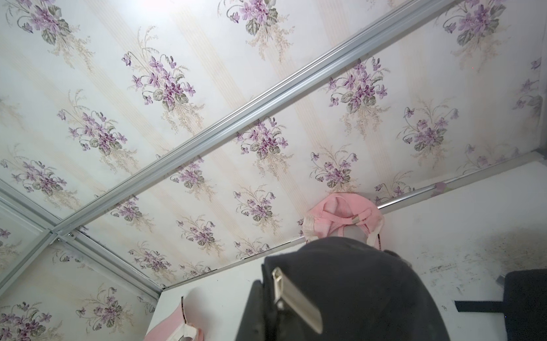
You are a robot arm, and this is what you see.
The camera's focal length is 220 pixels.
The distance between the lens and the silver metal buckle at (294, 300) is 7.8 cm.
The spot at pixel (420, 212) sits 53.3 cm from the camera.
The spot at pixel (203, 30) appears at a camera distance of 40.1 cm.
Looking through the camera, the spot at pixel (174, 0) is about 37.5 cm away.
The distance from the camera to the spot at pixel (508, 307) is 33.6 cm.
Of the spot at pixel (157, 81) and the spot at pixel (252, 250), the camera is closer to the spot at pixel (157, 81).
